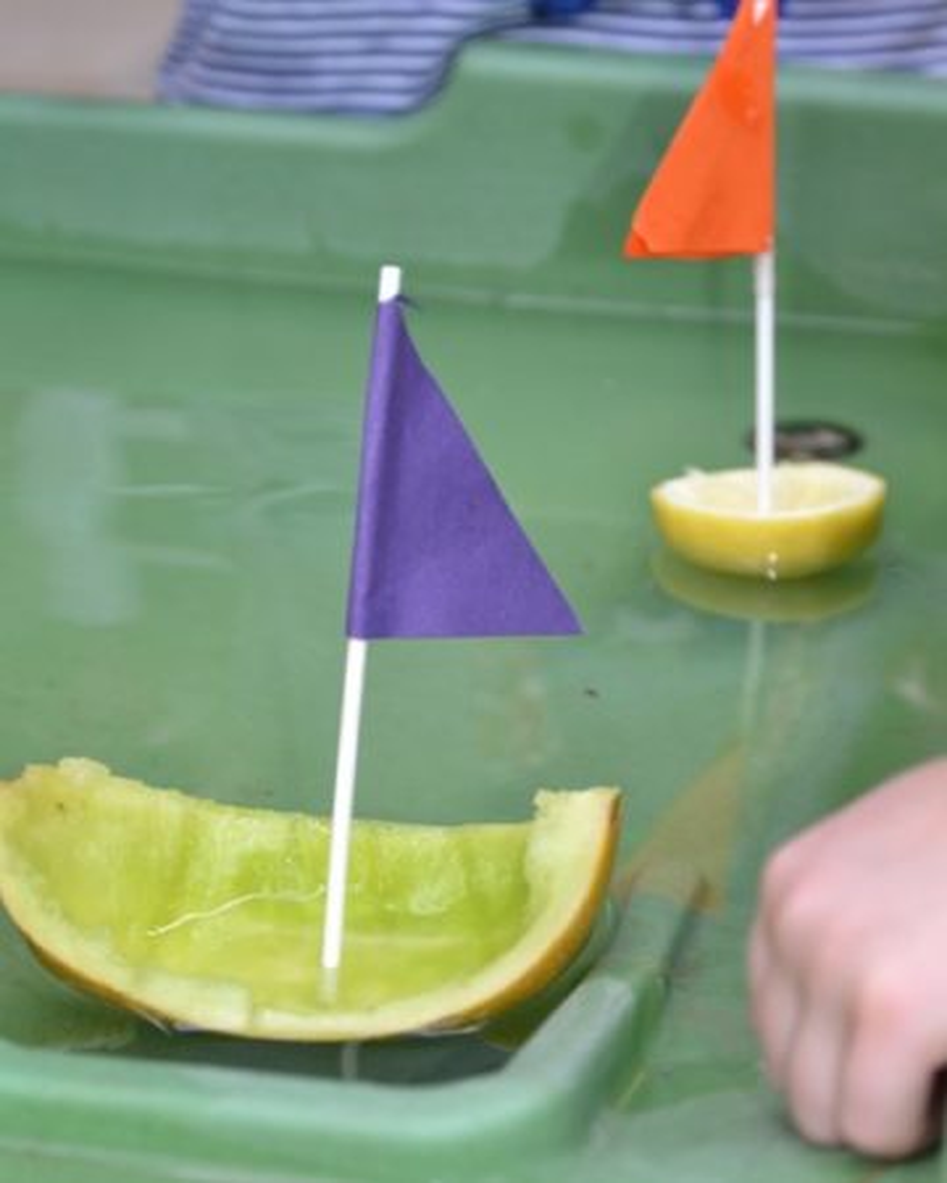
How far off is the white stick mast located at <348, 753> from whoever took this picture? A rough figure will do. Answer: 93 centimeters.
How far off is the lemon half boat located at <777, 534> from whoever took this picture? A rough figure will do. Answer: 120 centimeters.
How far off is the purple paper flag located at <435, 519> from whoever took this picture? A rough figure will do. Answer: 92 centimeters.
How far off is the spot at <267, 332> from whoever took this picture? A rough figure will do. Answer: 144 centimeters.
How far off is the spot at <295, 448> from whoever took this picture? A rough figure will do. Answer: 132 centimeters.
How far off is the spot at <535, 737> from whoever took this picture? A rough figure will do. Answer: 110 centimeters.
